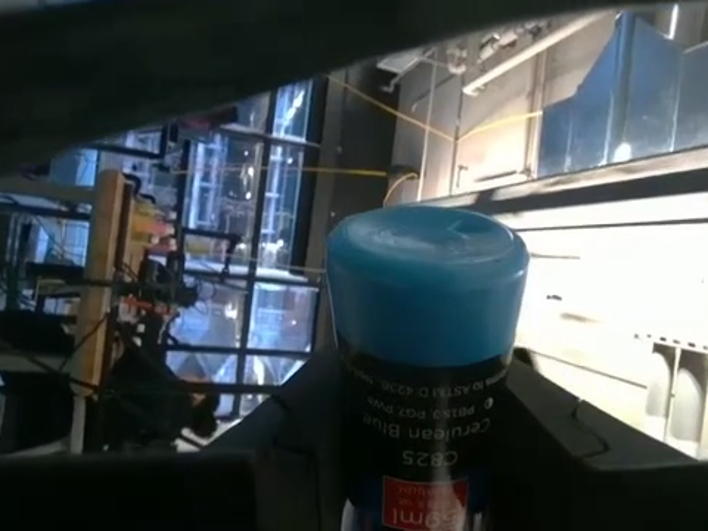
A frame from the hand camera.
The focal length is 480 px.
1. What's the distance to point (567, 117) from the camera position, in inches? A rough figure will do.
80 inches
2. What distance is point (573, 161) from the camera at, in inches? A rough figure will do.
77 inches
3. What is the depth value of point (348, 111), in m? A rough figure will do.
4.46 meters
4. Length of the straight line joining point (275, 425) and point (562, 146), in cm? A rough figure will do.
223 centimeters
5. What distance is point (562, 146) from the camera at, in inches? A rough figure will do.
80 inches
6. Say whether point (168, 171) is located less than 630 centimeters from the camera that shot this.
yes
